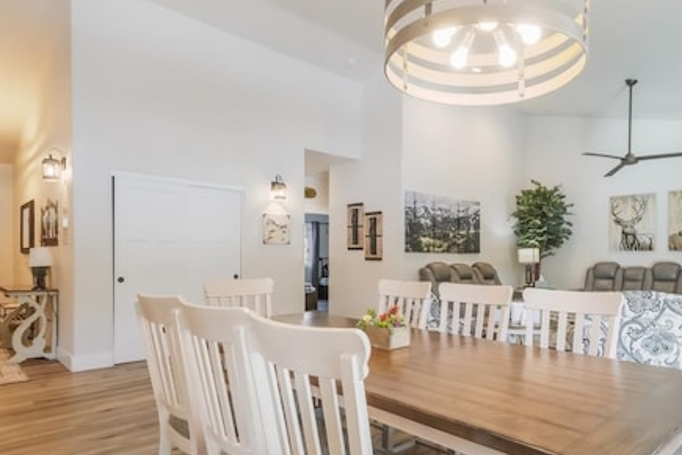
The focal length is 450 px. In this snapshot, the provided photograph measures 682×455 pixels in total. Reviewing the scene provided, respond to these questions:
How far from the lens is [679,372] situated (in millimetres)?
1354

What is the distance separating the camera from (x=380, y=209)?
6684 mm

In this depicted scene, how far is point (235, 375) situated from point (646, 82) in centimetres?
583

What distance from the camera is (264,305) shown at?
119 inches

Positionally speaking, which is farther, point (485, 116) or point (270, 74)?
point (485, 116)

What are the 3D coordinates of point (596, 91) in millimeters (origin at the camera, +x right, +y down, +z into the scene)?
(3409, -1801, 5813)

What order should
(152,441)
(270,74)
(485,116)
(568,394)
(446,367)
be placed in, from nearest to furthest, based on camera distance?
(568,394)
(446,367)
(152,441)
(270,74)
(485,116)

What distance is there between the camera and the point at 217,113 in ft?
18.7

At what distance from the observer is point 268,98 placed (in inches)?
242

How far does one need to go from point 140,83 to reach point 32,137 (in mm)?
2799

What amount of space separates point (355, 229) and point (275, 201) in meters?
1.48

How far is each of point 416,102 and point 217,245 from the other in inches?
134

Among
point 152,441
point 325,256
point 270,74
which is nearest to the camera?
point 152,441

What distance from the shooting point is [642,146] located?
6.72 meters

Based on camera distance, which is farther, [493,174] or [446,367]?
[493,174]

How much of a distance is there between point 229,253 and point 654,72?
17.3ft

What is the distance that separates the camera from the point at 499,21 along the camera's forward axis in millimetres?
1528

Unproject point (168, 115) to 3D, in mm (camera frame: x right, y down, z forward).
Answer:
(-1816, -1182, 5354)

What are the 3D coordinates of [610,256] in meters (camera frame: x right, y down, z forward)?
(4.46, 0.47, 6.96)

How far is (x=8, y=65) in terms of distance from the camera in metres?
6.29

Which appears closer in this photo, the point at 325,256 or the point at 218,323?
the point at 218,323

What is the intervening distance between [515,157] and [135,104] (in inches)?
233

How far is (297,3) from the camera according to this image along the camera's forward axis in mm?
4847
